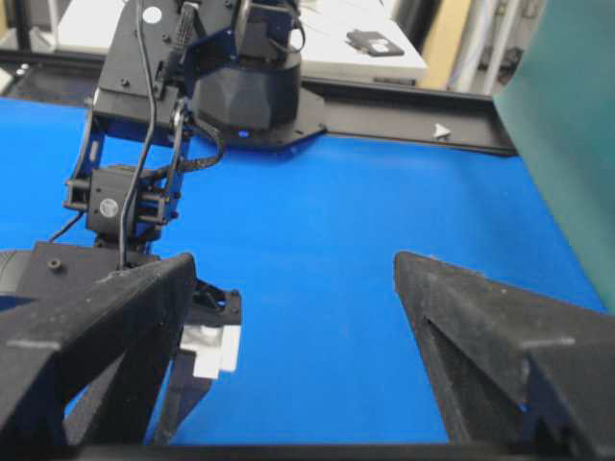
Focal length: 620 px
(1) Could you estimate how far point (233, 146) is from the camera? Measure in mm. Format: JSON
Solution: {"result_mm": 725}
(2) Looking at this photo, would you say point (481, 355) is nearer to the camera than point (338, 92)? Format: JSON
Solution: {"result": true}
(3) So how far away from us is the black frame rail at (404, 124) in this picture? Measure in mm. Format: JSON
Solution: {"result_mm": 844}
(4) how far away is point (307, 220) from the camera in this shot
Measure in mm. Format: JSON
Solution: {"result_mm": 644}
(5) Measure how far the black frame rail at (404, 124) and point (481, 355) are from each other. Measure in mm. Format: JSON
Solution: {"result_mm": 768}
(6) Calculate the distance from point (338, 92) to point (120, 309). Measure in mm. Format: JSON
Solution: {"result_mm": 817}
